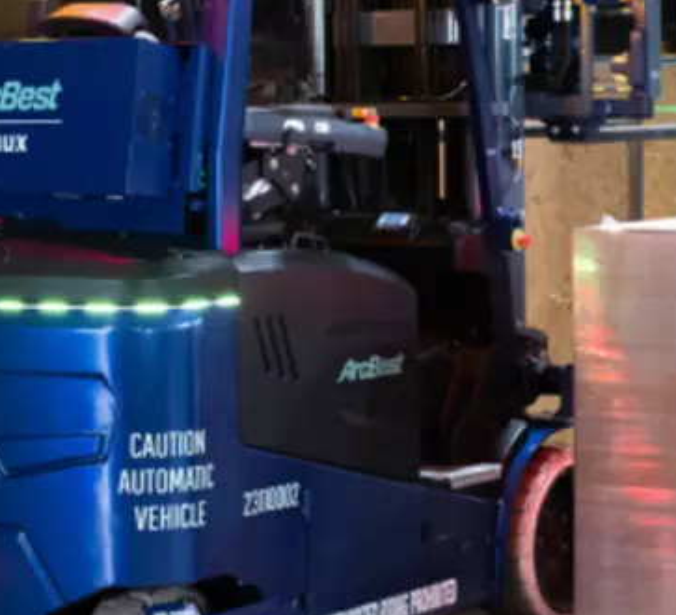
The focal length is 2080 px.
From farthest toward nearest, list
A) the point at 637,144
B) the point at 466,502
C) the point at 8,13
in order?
the point at 8,13
the point at 637,144
the point at 466,502

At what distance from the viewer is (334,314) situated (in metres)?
5.56

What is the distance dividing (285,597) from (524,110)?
1.94 m

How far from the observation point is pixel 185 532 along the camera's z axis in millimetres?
5061

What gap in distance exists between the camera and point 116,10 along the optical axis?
17.6 ft

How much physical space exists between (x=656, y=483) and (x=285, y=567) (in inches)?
39.2

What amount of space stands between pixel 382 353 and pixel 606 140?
1.36 meters

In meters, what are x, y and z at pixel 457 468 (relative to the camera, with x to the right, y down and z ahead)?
(0.36, 0.49, 6.31)

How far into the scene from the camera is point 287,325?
5.40 metres

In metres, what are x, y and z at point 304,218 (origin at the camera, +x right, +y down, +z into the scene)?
(-0.10, -0.26, 6.14)

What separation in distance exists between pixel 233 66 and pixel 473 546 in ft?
5.92

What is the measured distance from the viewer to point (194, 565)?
5.08 metres

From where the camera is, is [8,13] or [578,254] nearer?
[578,254]

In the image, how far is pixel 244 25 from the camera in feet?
17.0

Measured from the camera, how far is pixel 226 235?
16.9 feet

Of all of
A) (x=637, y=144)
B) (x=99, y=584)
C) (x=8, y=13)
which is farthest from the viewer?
(x=8, y=13)

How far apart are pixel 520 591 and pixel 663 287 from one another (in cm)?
137

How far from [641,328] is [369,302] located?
2.46 feet

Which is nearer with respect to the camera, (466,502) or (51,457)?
(51,457)

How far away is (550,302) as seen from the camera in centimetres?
871

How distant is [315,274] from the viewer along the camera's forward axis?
216 inches

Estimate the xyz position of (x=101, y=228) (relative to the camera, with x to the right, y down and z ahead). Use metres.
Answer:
(-0.60, -0.20, 5.30)

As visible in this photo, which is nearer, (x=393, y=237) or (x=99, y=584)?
(x=99, y=584)
